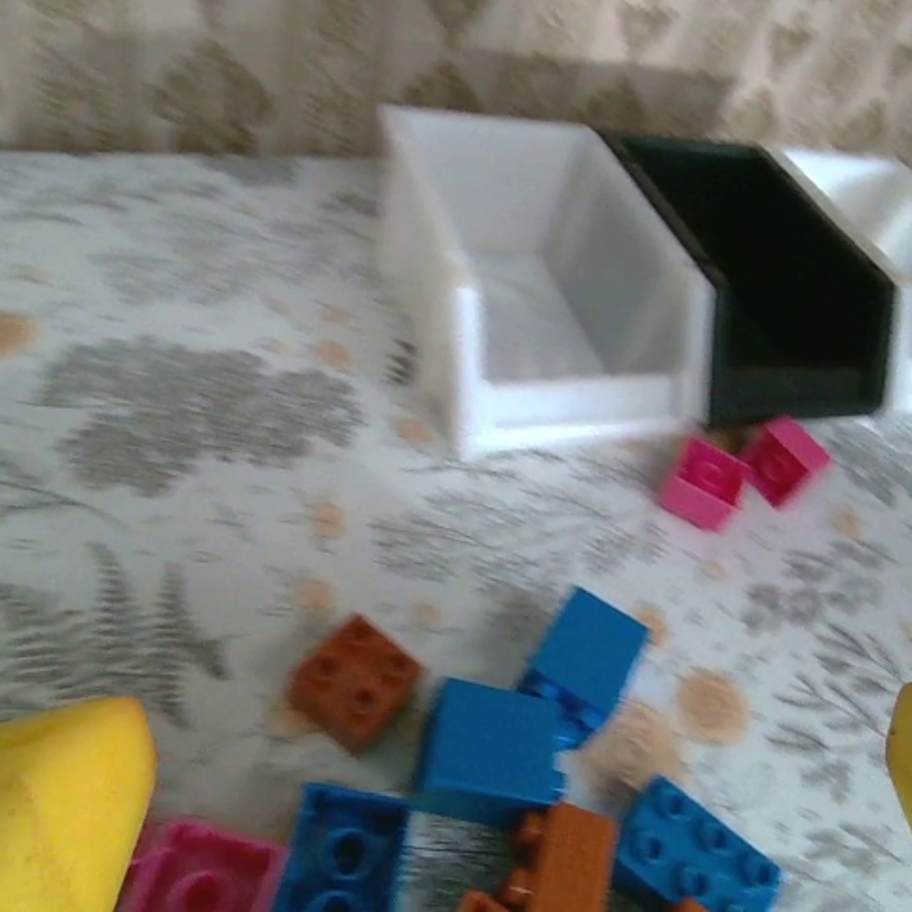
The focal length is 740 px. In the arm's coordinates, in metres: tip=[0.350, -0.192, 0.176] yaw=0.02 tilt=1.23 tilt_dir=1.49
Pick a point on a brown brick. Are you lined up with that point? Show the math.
Brown brick: at (356, 679)
Where the gripper would land if lowered vertically: below the image
Offset right in the image ≈ -0.016 m
Offset up in the image ≈ 0.072 m
Image right, in the arm's axes = (cos(yaw), sin(yaw)) = (cos(0.02), sin(0.02)) = (1.000, 0.020)
Image up, in the arm's axes = (-sin(yaw), cos(yaw)) = (-0.020, 1.000)
Move = offset right × image right + offset up × image up = -0.016 × (1.000, 0.020) + 0.072 × (-0.020, 1.000) = (-0.017, 0.072) m
Target = tip + move = (0.350, -0.192) + (-0.017, 0.072) = (0.333, -0.120) m
Length of the move = √((-0.017)² + 0.072²) = 0.074 m
Lined up (within 0.02 m)? 0.074 ≥ 0.02, so no
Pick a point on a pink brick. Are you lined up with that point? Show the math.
Pink brick: at (194, 878)
Where the gripper would land if lowered vertically: below the image
Offset right in the image ≈ -0.049 m
Offset up in the image ≈ 0.013 m
Image right, in the arm's axes = (cos(yaw), sin(yaw)) = (cos(0.02), sin(0.02)) = (1.000, 0.020)
Image up, in the arm's axes = (-sin(yaw), cos(yaw)) = (-0.020, 1.000)
Move = offset right × image right + offset up × image up = -0.049 × (1.000, 0.020) + 0.013 × (-0.020, 1.000) = (-0.049, 0.012) m
Target = tip + move = (0.350, -0.192) + (-0.049, 0.012) = (0.301, -0.180) m
Length of the move = √((-0.049)² + 0.012²) = 0.050 m
Lined up (within 0.02 m)? 0.050 ≥ 0.02, so no
